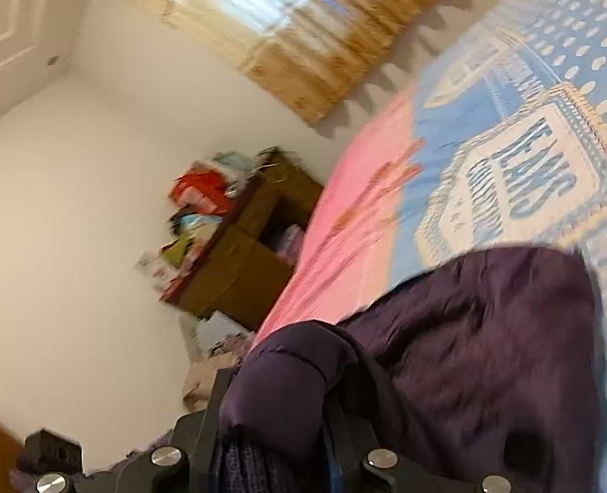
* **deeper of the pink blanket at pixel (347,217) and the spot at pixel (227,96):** the spot at pixel (227,96)
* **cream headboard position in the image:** cream headboard not found
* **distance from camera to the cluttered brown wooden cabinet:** 1.99 m
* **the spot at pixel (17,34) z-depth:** 1.62 m
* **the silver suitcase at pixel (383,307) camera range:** not in frame
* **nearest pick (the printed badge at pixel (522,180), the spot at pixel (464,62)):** the printed badge at pixel (522,180)
